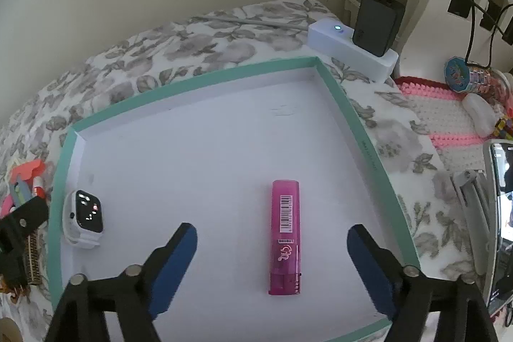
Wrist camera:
the pink translucent lighter real width ... 19 millimeters
depth of the pink translucent lighter ... 132 millimeters
